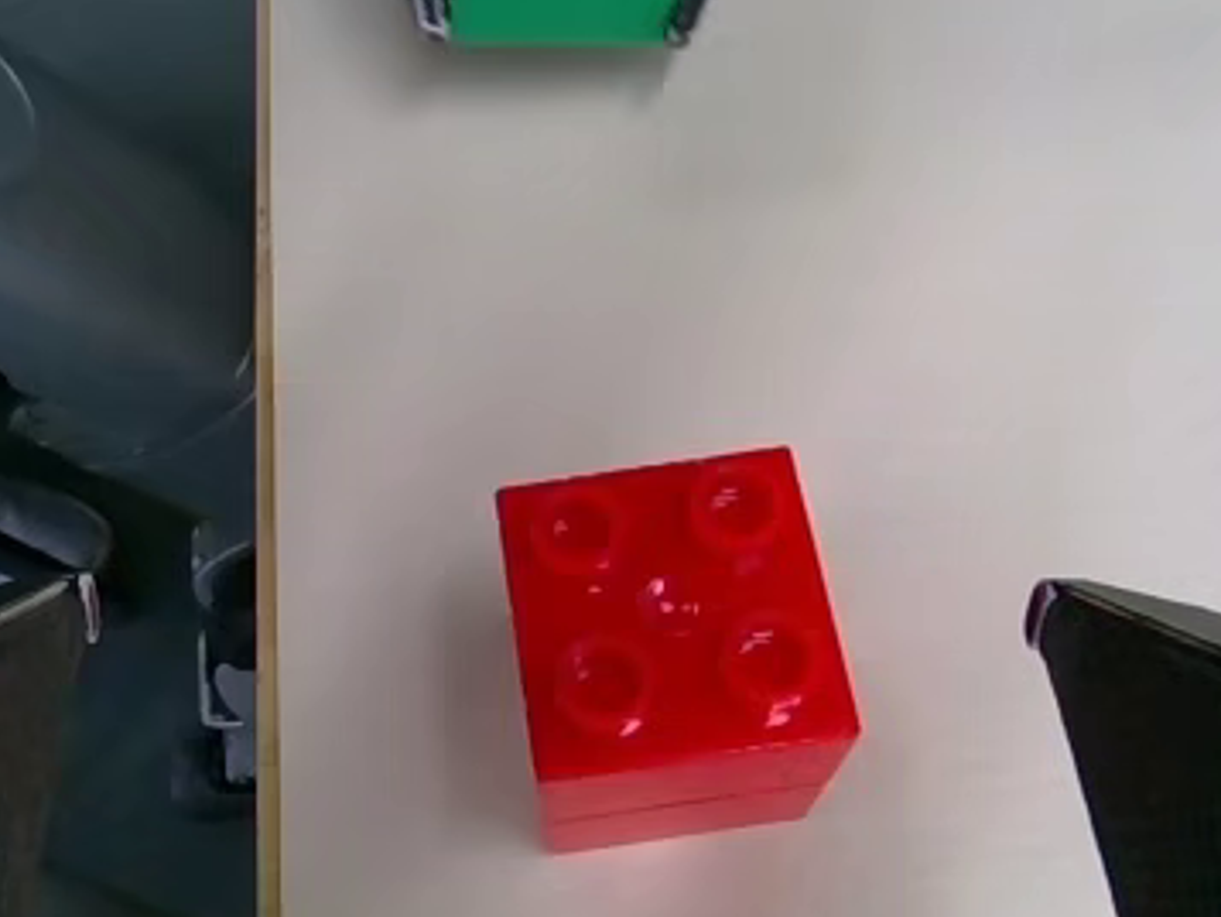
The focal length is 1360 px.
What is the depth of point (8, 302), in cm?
37.2
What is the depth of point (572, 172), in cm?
19.9
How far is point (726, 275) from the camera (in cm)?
18.9
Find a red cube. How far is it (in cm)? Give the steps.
Location: (678, 644)
Opposite edges: (521, 672), (836, 626)
Apparent size = √((836 - 521)² + (672 - 626)²) = 318 px
Actual size ≈ 3.0 cm
Depth = focal length · actual size / apparent size = 1360 · 3.0 / 318 = 12.8 cm
